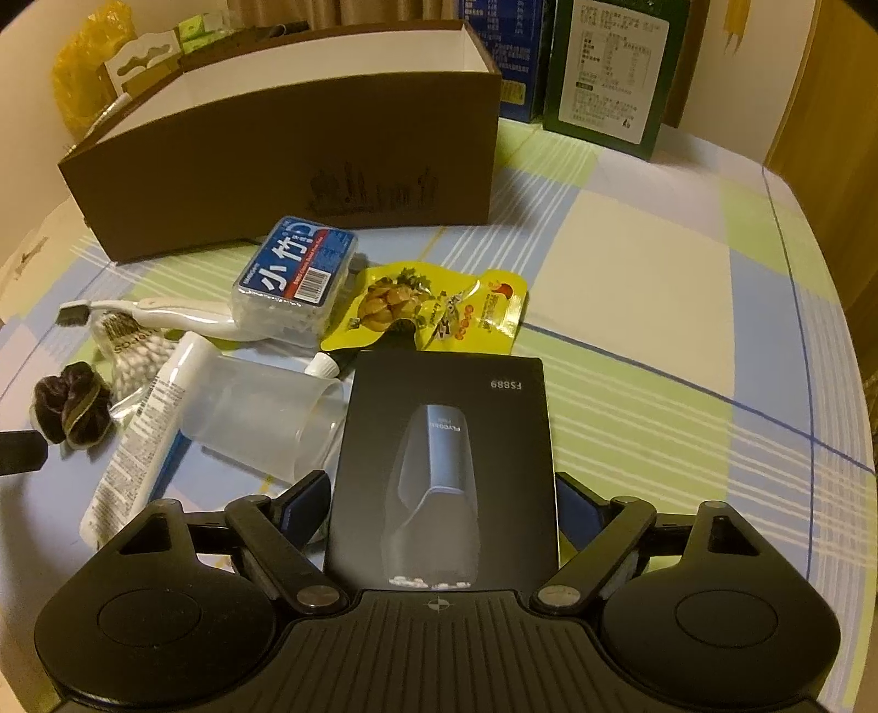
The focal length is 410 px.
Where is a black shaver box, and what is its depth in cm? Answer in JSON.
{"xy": [443, 498], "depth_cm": 11.4}
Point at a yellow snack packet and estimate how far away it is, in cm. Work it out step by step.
Location: (455, 313)
Edge pixels: (344, 306), (522, 308)
Size in the image = √((522 - 344)² + (308 - 306)²) = 178 px
Physical size ≈ 10.0 cm
Distance = focal length × physical size / size in the image = 410 × 10.0 / 178 = 23.0 cm
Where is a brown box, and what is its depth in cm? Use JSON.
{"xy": [367, 124], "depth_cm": 20.6}
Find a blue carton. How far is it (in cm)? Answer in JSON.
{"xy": [513, 30], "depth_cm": 29.5}
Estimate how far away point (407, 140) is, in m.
0.217
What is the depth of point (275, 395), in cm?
17.5
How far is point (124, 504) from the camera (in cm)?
15.6
